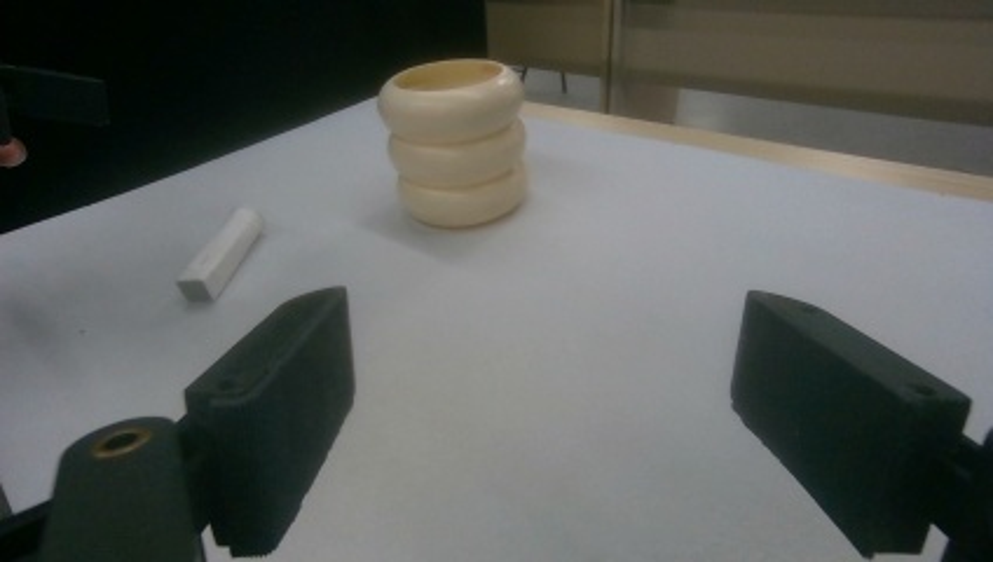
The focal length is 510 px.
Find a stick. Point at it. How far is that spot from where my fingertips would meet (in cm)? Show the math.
Where the fingertips would meet: pixel (536, 310), depth ≈ 11.2 cm
Stick: pixel (223, 251), depth ≈ 34.6 cm
Ahead = object depth − fingertip depth = 34.6 − 11.2 = 23.4 cm
Right of the fingertips ≈ -19.5 cm
Down from the fingertips ≈ -2.6 cm
Straight-line distance = √(ahead² + right² + down²) = √(23.4² + (-19.5)² + (-2.6)²) = 30.6 cm
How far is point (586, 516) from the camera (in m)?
0.199
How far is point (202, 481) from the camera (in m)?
0.062
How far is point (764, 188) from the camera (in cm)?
39.5
